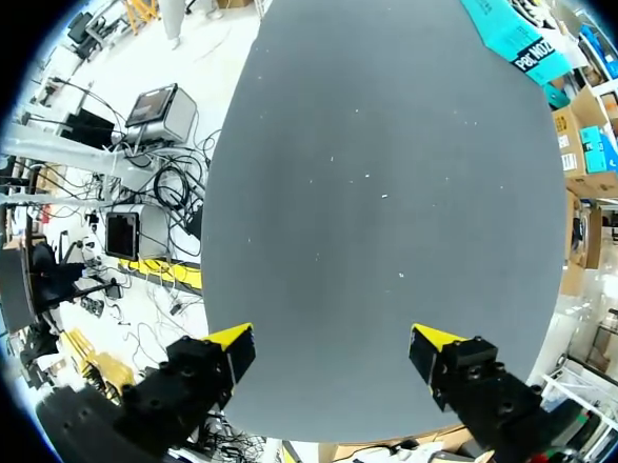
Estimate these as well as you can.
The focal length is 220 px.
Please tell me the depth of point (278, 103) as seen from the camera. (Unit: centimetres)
Relative to the camera, point (278, 103) sits at a depth of 25.1 centimetres.
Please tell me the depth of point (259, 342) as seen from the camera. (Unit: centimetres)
Relative to the camera, point (259, 342) sits at a depth of 25.5 centimetres.
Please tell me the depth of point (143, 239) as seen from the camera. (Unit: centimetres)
Relative to the camera, point (143, 239) sits at a depth of 72.0 centimetres.
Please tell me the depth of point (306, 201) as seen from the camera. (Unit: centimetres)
Relative to the camera, point (306, 201) sits at a depth of 25.1 centimetres.
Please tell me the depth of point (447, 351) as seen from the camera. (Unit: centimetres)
Relative to the camera, point (447, 351) sits at a depth of 6.1 centimetres.
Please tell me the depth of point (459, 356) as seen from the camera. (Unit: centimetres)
Relative to the camera, point (459, 356) sits at a depth of 5.4 centimetres.
